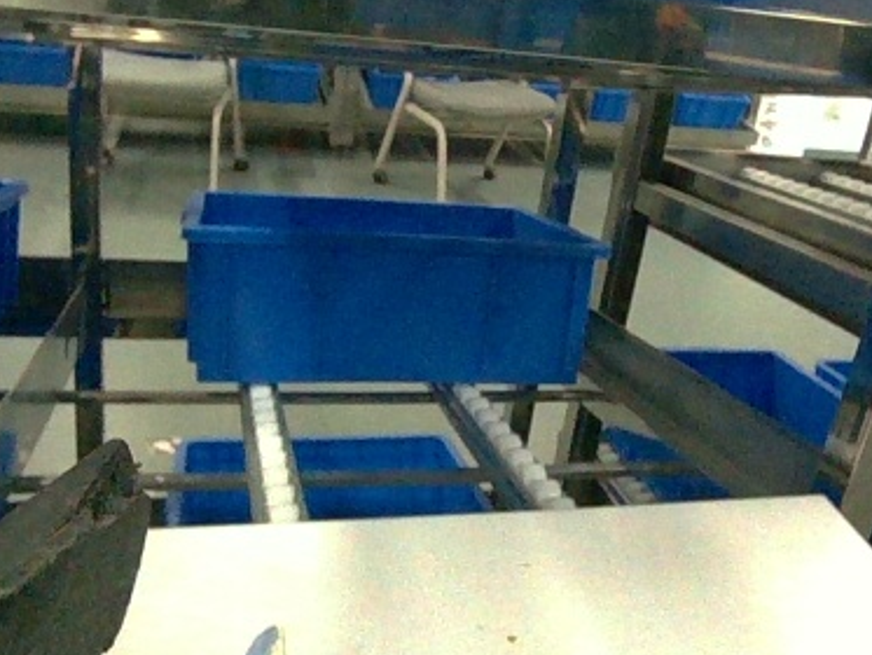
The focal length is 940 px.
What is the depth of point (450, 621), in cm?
53.8
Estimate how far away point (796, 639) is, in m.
0.56
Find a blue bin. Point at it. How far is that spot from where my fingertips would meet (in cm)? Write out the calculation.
Where the fingertips would meet: pixel (535, 473), depth ≈ 10.1 cm
Blue bin: pixel (307, 288), depth ≈ 102.1 cm
Forward = object depth - fingertip depth = 102.1 - 10.1 = 92.0 cm
Right of the fingertips ≈ -16.7 cm
Down from the fingertips ≈ 0.6 cm
Straight-line distance = sqrt(forward^2 + right^2 + down^2) = sqrt(92.0^2 + (-16.7)^2 + 0.6^2) = 93.5 cm
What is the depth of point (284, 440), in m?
0.90
